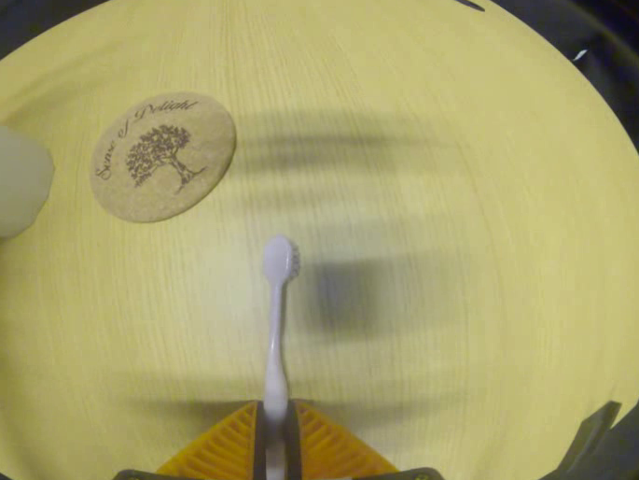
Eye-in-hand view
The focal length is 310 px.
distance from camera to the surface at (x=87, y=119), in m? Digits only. 0.166
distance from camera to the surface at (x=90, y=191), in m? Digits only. 0.153
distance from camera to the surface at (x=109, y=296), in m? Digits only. 0.139
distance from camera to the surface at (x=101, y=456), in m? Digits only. 0.112
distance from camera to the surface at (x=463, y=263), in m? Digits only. 0.153
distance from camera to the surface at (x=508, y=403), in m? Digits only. 0.136
